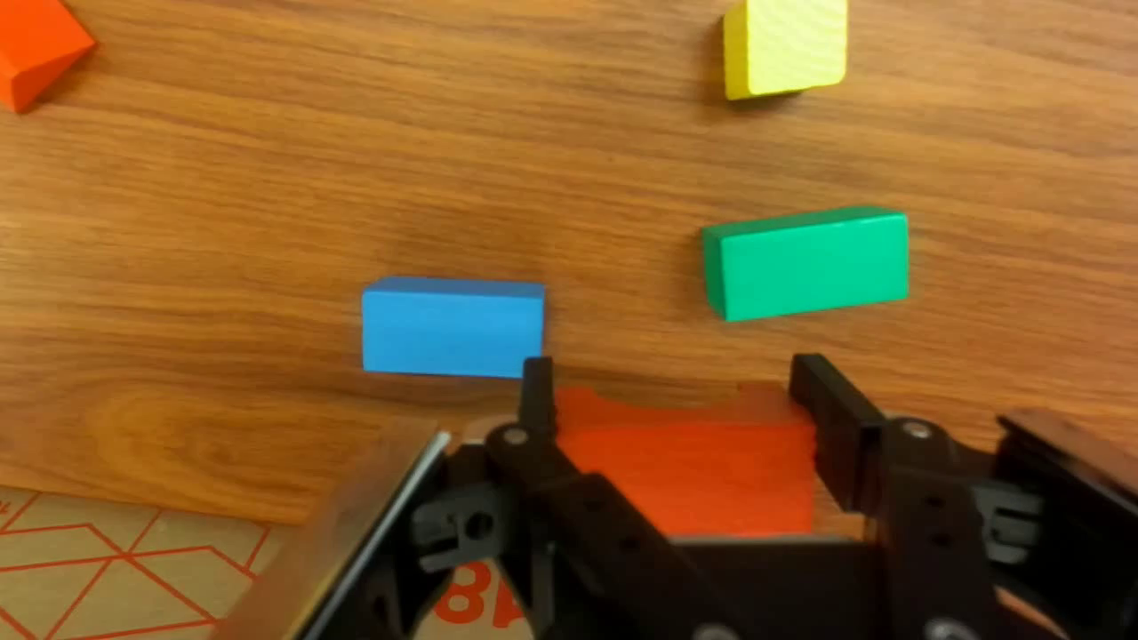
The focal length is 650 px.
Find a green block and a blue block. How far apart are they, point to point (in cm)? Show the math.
Green block: pixel (814, 261), depth ≈ 21.4 cm
Blue block: pixel (453, 329), depth ≈ 21.5 cm
Offset across the image ≈ 12.1 cm
Depth offset = 21.5 − 21.4 = 0.1 cm
Total distance = √(offset across the image² + depth offset²) = √(12.1² + 0.1²) = 12.1 cm
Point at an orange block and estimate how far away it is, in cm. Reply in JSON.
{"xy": [698, 476], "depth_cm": 15.0}
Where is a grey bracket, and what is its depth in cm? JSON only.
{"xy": [441, 537], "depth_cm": 11.4}
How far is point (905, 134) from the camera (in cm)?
23.0
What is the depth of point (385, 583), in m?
0.09
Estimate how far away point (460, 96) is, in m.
0.23
